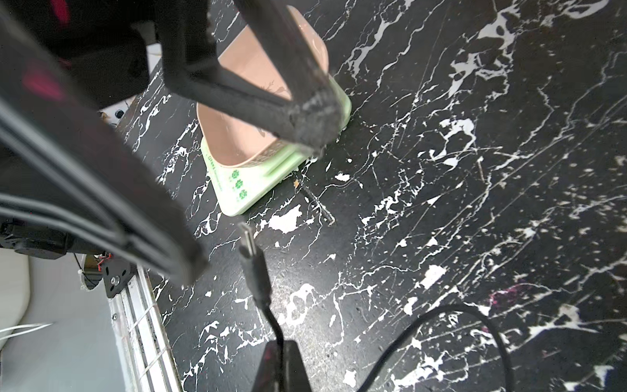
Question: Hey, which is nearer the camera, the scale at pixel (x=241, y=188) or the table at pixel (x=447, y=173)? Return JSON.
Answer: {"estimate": "table"}

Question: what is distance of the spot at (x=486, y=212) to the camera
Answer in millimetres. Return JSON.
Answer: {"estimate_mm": 212}

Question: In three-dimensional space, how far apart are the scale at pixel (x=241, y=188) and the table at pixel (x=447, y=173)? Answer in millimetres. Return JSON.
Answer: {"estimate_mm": 203}

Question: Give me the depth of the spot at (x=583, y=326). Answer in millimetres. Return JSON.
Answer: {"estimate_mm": 176}

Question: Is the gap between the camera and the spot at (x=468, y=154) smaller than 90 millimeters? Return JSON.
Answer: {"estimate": false}

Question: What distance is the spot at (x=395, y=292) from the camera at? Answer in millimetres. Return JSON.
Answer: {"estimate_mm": 221}

